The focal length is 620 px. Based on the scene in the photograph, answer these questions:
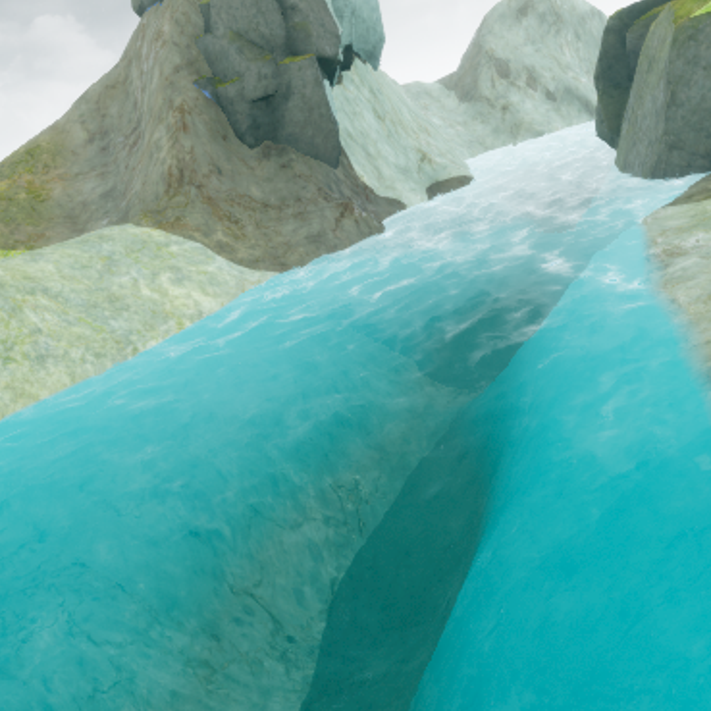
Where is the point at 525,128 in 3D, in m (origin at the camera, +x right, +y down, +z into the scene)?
(14.15, -19.22, 50.56)

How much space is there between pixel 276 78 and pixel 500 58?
3525cm

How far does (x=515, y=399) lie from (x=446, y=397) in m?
6.03

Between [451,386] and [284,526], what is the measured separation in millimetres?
8640

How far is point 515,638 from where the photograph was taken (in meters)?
7.71

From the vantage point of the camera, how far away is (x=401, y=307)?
25.6m

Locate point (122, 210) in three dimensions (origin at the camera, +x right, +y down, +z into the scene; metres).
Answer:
(-10.88, -6.81, 27.78)

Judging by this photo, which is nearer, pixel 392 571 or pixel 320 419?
pixel 392 571

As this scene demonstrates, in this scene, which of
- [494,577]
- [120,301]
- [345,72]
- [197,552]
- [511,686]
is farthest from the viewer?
[345,72]

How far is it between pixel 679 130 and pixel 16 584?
23096 millimetres

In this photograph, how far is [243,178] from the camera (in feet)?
89.6

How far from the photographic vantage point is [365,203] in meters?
30.2

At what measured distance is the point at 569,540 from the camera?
8285mm

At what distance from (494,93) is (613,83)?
90.0 feet

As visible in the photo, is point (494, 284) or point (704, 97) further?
point (494, 284)

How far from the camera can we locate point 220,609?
13.9 metres

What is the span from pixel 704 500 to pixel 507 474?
5.33m

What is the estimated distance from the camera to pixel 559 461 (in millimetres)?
9812

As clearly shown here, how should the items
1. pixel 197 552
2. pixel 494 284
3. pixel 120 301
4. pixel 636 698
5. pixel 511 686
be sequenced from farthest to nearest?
pixel 494 284
pixel 120 301
pixel 197 552
pixel 511 686
pixel 636 698

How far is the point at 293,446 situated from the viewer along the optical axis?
57.1 feet

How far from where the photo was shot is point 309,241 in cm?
2508

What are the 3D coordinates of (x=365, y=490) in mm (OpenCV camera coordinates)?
(236, 3668, 17692)

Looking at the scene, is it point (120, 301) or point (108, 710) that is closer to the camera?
point (108, 710)
